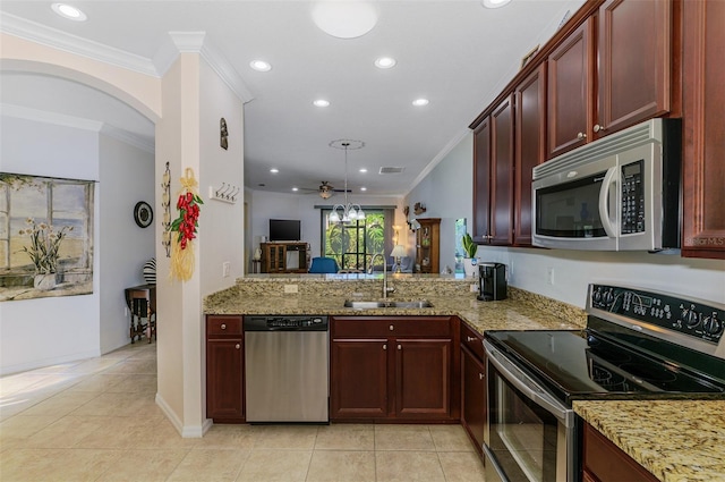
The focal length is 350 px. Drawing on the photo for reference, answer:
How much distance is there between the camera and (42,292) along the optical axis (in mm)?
3830

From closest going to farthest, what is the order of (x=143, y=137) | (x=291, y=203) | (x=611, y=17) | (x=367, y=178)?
(x=611, y=17)
(x=143, y=137)
(x=367, y=178)
(x=291, y=203)

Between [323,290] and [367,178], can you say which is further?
[367,178]

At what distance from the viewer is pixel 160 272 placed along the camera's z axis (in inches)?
110

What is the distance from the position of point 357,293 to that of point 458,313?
1008 millimetres

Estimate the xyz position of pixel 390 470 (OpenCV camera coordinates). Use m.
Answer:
(0.17, 1.39, 2.16)

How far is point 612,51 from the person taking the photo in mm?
1355

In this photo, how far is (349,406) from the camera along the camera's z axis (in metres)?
2.59

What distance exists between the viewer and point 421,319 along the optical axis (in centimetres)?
256

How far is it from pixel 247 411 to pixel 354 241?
802cm

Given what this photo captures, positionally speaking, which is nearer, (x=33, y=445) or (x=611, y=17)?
(x=611, y=17)

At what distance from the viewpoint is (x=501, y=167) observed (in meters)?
2.39

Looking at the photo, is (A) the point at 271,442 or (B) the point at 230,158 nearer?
(A) the point at 271,442

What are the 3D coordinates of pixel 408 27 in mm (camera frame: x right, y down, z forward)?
(296, -1375, 2289)

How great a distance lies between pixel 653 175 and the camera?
1.12 meters

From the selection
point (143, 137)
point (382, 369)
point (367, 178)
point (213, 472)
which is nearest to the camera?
point (213, 472)

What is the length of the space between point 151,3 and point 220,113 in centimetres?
85

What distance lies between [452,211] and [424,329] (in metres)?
2.61

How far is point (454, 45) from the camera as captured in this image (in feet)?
8.18

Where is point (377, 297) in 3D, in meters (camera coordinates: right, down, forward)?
(0.14, 0.50, 3.15)

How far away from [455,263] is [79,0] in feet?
14.0

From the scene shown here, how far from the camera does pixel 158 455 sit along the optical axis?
230 centimetres

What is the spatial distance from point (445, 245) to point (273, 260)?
5177 millimetres
